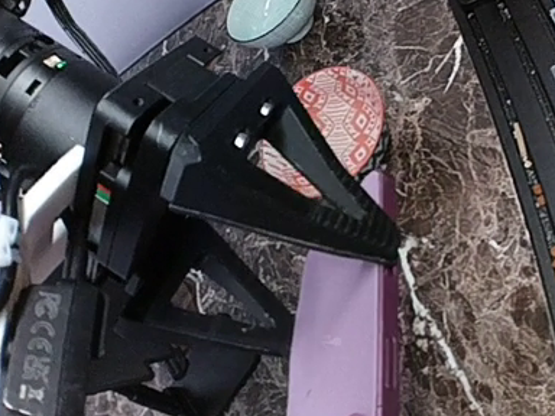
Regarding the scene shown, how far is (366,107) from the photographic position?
16.51 inches

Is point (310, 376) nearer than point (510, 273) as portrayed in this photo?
Yes

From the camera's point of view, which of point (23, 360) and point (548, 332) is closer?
point (23, 360)

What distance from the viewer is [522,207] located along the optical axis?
329mm

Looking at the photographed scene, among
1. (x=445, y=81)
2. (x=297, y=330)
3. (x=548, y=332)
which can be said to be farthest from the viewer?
(x=445, y=81)

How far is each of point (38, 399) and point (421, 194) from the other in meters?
0.332

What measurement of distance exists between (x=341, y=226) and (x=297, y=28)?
15.04 inches

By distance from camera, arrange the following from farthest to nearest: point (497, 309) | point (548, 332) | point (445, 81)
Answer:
1. point (445, 81)
2. point (497, 309)
3. point (548, 332)

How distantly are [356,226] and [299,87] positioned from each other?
0.962ft

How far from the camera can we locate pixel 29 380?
0.355 feet

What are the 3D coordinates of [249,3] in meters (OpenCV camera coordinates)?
(-0.036, -0.231, 0.532)

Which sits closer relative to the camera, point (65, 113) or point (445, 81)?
point (65, 113)

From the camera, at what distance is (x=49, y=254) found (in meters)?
0.148

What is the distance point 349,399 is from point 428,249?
9.60 inches

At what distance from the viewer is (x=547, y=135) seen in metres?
0.328

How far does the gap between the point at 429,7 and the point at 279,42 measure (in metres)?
0.158

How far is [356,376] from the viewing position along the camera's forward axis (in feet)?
0.472

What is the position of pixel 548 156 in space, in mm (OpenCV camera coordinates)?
(197, -38, 323)

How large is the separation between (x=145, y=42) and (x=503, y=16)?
2.147 ft

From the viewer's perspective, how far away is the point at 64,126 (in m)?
0.160

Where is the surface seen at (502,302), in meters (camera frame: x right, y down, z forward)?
(0.156, 0.067, 0.318)

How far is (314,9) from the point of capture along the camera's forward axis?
0.531 metres

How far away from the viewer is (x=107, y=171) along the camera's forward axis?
14.5 cm
